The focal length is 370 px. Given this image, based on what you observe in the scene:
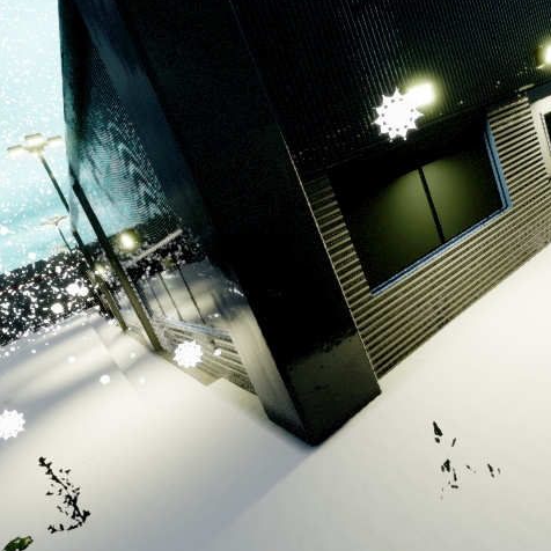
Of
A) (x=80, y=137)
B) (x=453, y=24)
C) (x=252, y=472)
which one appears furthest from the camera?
(x=80, y=137)

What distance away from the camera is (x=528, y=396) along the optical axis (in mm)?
2990

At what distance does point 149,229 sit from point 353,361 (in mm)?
3858

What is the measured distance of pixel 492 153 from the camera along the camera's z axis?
5.49 m

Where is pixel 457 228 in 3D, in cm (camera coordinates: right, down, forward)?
(252, -64, 513)

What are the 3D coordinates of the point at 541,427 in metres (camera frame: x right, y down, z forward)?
(1.93, 1.11, 2.65)

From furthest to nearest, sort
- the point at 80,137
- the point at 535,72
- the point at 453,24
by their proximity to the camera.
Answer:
the point at 80,137
the point at 535,72
the point at 453,24

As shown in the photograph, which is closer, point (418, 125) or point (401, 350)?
point (401, 350)

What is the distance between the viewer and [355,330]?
375cm

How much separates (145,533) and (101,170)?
19.7 feet

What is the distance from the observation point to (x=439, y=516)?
2.30 m

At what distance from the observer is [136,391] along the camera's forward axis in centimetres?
788

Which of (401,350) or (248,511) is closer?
(248,511)

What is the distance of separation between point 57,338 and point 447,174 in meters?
29.9

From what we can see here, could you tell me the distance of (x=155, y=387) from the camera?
7.64m

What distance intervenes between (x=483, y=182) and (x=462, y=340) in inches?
103

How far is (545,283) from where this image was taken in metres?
4.79

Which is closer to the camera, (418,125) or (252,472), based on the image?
(252,472)

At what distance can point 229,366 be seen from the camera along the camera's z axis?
18.0 feet

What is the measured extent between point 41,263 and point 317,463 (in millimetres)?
77107

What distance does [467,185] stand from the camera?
5280 mm

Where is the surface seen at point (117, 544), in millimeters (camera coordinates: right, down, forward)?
(-1422, 2427, 3245)

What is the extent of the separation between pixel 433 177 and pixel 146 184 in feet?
12.5
